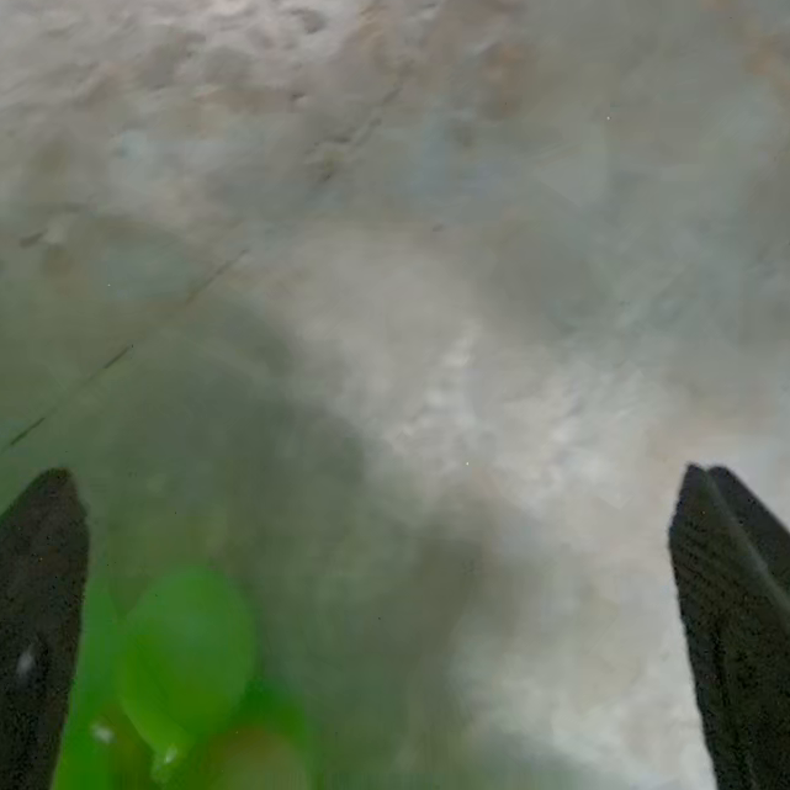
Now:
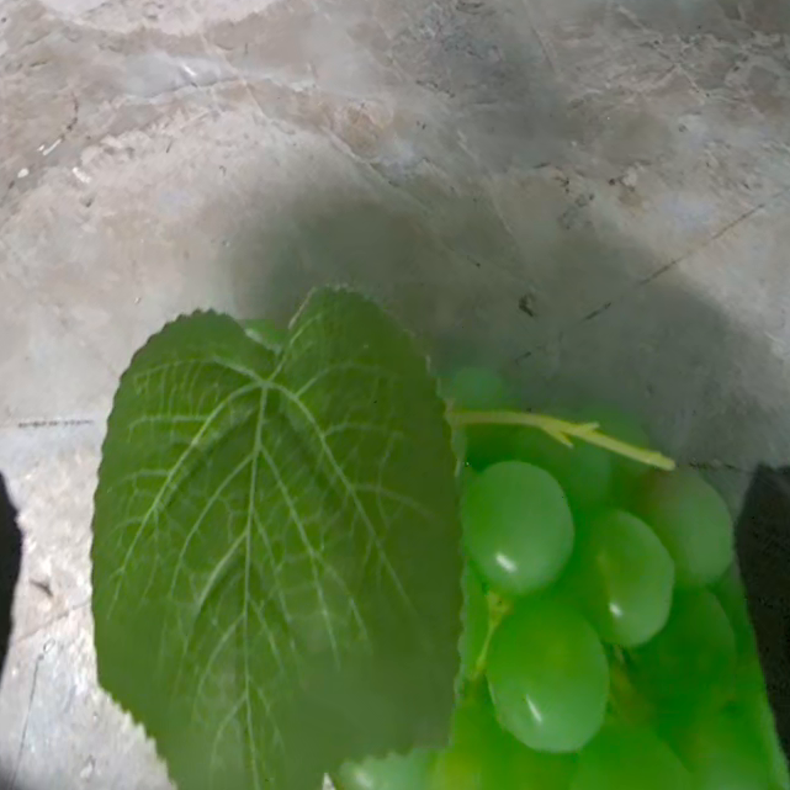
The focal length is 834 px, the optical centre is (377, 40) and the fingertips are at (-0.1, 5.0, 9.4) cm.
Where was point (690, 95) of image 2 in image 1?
[128, 101]
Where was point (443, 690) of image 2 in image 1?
out of view
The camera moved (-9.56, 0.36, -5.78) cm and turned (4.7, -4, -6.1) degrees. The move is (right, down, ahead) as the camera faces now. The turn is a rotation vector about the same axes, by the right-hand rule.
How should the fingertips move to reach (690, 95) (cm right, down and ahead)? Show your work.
Same point in image 1: (128, 101)
Lens distortion: small
Corrected for the turn = (128, 101) rotated by (-4.7, 4, 6.1) degrees = (180, 145)
Disparity in x = 180 − 690 = -510 px
Pixels from centre = 180 − 377 = -197 px
Depth = (focal length × move right − pixels from centre × move ahead) / disparity = (834 × (-9.56) − (-197) × (-5.78)) / (-510) = (-7973.04 − 1138.66) / (-510) = -9111.7 / (-510) = 17.9 cm
Right of the camera = (x − centre x) × depth / focal length = (690 − 377) × 17.9 / 834 = 6.7 cm
Down from the camera = (y − centre y) × depth / focal length = (95 − 40) × 17.9 / 834 = 1.2 cm
Offset = (right, down, depth) − fingertips = (6.7, 1.2, 17.9) − (-0.1, 5.0, 9.4) = (6.8, -3.8, 8.5) cm
Between the fingers? no
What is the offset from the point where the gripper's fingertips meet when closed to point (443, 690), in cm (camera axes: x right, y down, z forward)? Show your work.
Same point in image 1: out of view, so can't triangulate
Depth ≈ 11.2 cm
Right of the camera ≈ 0.9 cm
Down from the camera ≈ 8.2 cm
Offset = (right, down, depth) − fingertips = (0.9, 8.2, 11.2) − (-0.1, 5.0, 9.4) = (1.0, 3.2, 1.8) cm
Between the fingers? no
